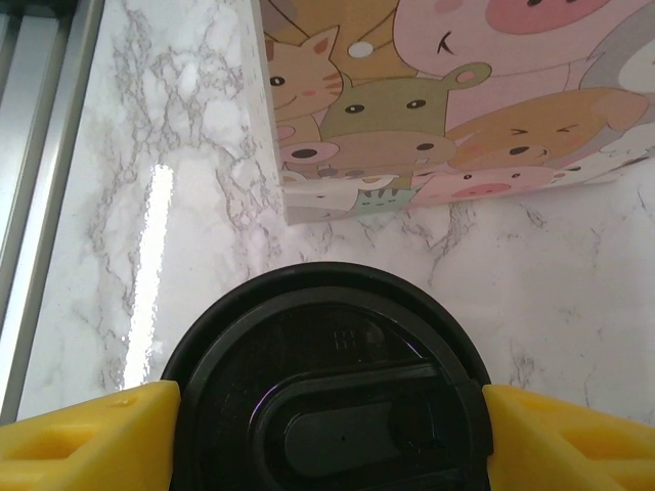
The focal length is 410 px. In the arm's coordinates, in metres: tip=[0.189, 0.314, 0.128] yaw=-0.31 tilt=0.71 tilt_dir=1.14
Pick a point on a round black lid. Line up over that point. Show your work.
Round black lid: pixel (328, 389)
Spot straight below the gripper: (328, 400)
Gap right in the picture ≈ 0.000 m
Gap up in the picture ≈ 0.003 m
Picture right, in the arm's axes = (cos(yaw), sin(yaw)) = (cos(-0.31), sin(-0.31)) = (0.952, -0.305)
Picture up, in the arm's axes = (-sin(yaw), cos(yaw)) = (0.305, 0.952)
Move = gap right × picture right + gap up × picture up = 0.000 × (0.952, -0.305) + 0.003 × (0.305, 0.952) = (0.001, 0.003) m
Target = tip + move = (0.189, 0.314) + (0.001, 0.003) = (0.190, 0.317) m
Distance to move = √(0.001² + 0.003²) = 0.003 m
Lined up to begin with (within 0.02 m)? 0.003 < 0.02, so yes
